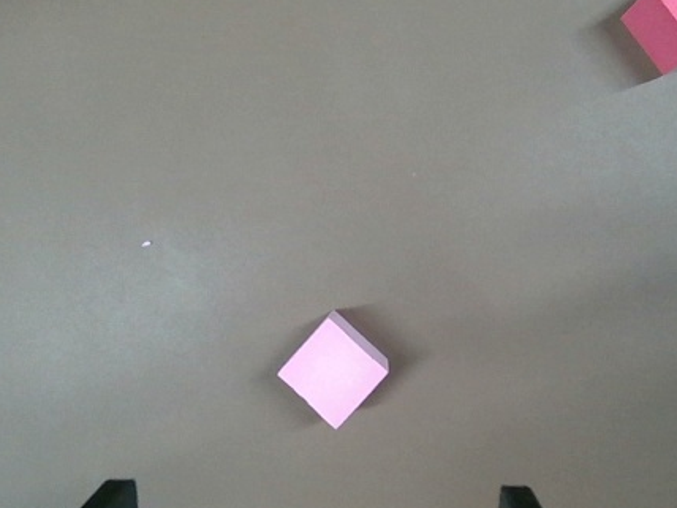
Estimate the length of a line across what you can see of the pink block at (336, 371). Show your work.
Physical span ≈ 6.2 cm
Opposite edges: (305, 342), (365, 398)
Apparent span = √((365 - 305)² + (398 - 342)²) = 82 px
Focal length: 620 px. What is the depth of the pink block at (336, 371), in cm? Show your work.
Distance = focal length · physical span / apparent span = 620 · 6.2 / 82 = 46.9 cm
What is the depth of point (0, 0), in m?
0.53
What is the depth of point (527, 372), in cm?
51.5
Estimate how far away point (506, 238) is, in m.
0.51
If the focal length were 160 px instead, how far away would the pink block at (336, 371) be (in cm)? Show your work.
Distance = focal length · physical span / apparent span = 160 · 6.2 / 82 = 12.1 cm
